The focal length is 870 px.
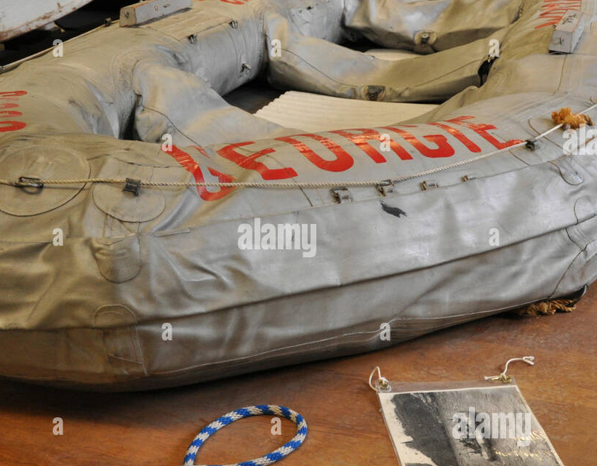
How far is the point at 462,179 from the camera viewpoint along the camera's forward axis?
4.94ft

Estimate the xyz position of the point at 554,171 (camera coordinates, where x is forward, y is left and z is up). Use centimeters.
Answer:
(159, -46, 11)

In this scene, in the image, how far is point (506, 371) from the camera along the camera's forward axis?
1490mm

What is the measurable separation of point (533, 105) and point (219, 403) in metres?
0.87

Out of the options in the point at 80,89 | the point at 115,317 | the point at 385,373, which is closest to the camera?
the point at 115,317

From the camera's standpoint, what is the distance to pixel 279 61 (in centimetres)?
273

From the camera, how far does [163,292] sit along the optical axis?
1.27 metres

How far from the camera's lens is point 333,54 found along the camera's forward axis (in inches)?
108

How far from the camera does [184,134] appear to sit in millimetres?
2038

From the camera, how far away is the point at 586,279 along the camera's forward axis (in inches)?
65.0

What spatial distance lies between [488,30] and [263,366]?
6.15ft

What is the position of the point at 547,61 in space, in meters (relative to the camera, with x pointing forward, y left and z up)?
(2.06, -0.58, 0.40)

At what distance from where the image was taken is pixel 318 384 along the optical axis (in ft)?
4.85

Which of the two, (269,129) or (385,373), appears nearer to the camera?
(385,373)

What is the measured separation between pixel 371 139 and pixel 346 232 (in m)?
0.22

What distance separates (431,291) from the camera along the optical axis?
148 cm

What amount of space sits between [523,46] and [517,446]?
1.29 m

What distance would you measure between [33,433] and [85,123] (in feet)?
2.25

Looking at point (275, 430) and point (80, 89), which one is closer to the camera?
point (275, 430)

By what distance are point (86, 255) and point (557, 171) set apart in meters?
0.86

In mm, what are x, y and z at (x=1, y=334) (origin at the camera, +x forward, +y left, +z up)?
(1299, 447, -153)

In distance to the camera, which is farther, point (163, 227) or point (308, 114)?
point (308, 114)

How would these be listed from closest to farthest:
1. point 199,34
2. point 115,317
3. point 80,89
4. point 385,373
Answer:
point 115,317 → point 385,373 → point 80,89 → point 199,34
